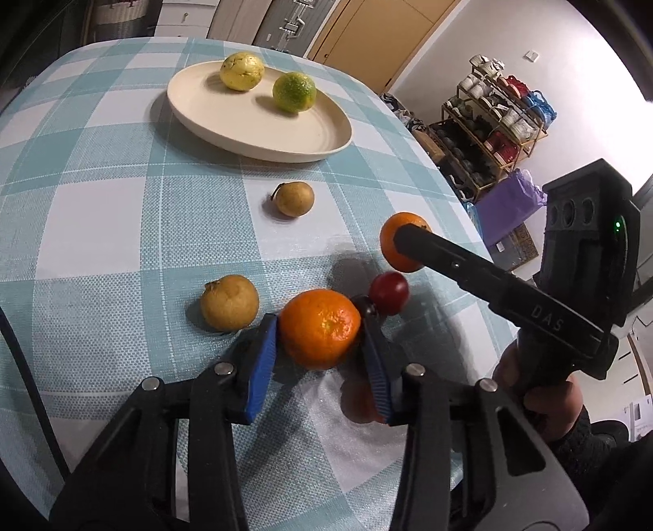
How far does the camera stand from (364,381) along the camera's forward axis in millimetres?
141

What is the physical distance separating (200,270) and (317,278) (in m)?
0.074

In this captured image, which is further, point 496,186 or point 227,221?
point 496,186

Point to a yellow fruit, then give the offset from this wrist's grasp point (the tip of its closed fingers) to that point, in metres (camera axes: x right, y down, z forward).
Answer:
(242, 70), offset (-0.082, -0.229, 0.071)

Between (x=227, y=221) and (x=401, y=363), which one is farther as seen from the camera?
(x=227, y=221)

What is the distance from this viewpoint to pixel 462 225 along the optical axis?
32.7 centimetres

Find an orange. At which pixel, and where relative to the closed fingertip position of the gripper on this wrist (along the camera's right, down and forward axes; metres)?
[320,327], offset (0.001, -0.004, -0.023)

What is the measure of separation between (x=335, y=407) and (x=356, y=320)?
57 mm

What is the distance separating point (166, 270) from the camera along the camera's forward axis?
0.392 ft

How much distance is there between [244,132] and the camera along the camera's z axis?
20.1cm

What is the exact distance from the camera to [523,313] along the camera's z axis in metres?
0.083

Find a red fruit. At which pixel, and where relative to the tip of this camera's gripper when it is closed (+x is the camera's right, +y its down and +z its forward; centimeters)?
[389,293], offset (4.4, -1.1, 2.3)

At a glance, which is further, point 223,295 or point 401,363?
point 223,295

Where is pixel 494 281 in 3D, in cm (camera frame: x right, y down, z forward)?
(8.2, 1.2, 9.7)

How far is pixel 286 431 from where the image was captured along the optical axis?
106 mm

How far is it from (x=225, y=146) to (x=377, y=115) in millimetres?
342

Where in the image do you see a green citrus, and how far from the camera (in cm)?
(294,92), 22.5 cm

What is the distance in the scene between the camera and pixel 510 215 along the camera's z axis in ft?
3.756

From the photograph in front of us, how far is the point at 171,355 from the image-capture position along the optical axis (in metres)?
0.100

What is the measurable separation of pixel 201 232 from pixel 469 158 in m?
1.785

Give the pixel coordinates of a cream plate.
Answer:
[286,143]

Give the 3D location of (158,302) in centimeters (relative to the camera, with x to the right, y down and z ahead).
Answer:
(-8.4, 2.4, 11.0)

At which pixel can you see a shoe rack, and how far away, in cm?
(486, 131), 124.9 cm
